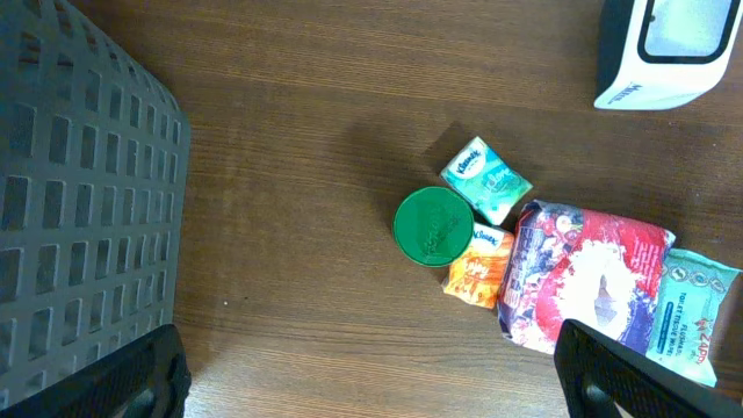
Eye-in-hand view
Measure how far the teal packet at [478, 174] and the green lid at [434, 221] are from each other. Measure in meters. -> ~0.083 meters
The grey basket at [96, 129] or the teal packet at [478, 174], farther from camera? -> the teal packet
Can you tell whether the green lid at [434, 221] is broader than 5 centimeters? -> yes
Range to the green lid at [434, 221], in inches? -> ~12.2 inches
